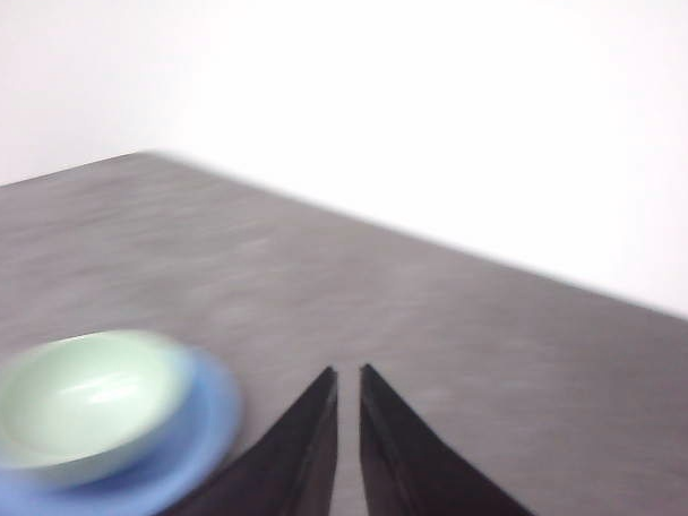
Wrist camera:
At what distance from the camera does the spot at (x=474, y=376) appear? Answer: About 538mm.
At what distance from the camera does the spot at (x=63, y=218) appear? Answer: About 738mm.
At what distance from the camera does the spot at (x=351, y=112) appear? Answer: About 822mm.
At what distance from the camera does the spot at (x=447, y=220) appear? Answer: About 812mm.
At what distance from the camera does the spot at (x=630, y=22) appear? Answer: About 599mm.
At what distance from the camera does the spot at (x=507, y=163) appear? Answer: About 732mm.
